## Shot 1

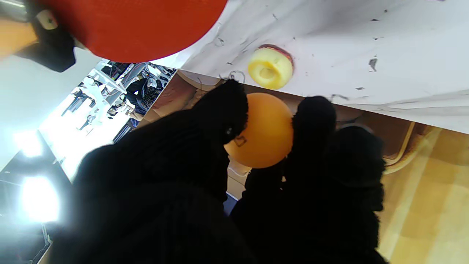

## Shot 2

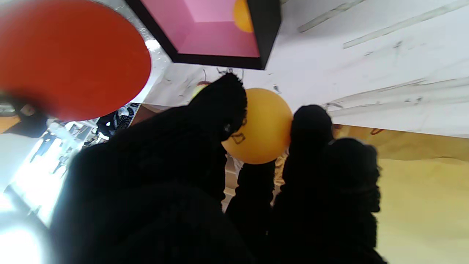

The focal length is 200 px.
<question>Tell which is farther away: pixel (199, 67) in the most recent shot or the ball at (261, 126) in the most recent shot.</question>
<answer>That would be pixel (199, 67) in the most recent shot.</answer>
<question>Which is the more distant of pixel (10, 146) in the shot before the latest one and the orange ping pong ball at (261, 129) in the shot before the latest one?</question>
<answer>It's pixel (10, 146) in the shot before the latest one.</answer>
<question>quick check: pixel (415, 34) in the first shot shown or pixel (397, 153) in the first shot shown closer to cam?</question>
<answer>That would be pixel (415, 34) in the first shot shown.</answer>
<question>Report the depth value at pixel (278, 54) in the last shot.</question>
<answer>Close to 288 millimeters.</answer>
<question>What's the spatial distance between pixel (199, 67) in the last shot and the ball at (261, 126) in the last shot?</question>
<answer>I get 327 millimeters.</answer>
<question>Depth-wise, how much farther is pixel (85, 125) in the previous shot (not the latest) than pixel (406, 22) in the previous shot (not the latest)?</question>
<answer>Roughly 2530 millimeters farther from the camera.</answer>
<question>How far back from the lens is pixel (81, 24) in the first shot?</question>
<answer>It's 157 millimeters away.</answer>
